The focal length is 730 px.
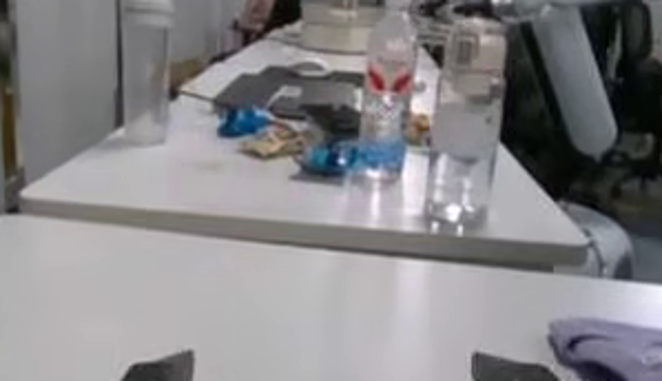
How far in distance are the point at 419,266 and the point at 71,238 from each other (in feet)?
1.01

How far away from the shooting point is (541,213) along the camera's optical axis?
2.635ft

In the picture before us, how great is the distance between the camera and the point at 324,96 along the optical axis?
55.53 inches

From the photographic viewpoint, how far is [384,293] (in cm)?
58.1

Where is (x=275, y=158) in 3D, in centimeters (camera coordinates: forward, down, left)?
(96.4, -4.3, 7.5)

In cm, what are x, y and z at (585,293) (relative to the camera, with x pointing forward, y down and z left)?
(61.0, 8.5, -20.9)

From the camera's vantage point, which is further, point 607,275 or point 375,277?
point 607,275

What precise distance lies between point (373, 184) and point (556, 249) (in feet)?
0.78

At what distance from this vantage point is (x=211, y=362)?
46.1 centimetres

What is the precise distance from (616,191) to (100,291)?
3.64 meters

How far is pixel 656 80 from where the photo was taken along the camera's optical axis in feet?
11.98

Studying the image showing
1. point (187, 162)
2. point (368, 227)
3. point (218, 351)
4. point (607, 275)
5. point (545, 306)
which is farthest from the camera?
point (607, 275)

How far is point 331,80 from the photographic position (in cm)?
159.2

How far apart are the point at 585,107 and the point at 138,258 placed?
190.8 centimetres

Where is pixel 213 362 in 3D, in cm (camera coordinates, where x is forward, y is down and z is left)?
(46.2, 10.9, 7.5)

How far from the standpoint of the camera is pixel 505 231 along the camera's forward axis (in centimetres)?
73.9

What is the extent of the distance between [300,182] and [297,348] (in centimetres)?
39.5

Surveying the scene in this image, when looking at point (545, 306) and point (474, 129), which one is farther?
point (474, 129)

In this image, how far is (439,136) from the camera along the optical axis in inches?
29.54

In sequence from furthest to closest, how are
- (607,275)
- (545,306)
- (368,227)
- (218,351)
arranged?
1. (607,275)
2. (368,227)
3. (545,306)
4. (218,351)

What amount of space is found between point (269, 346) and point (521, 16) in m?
1.79

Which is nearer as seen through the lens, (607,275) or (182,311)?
(182,311)

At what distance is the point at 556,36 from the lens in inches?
84.38
